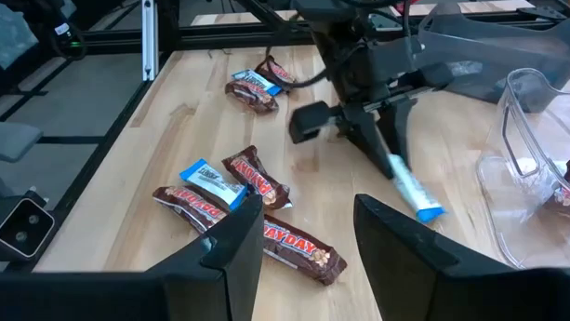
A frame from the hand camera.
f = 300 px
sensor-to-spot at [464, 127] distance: 386 millimeters
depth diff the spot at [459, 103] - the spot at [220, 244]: 353 millimeters
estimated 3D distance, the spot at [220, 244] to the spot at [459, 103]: 450 millimeters
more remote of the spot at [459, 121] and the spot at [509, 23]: the spot at [509, 23]
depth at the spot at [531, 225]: 282 millimeters
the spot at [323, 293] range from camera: 253 millimeters
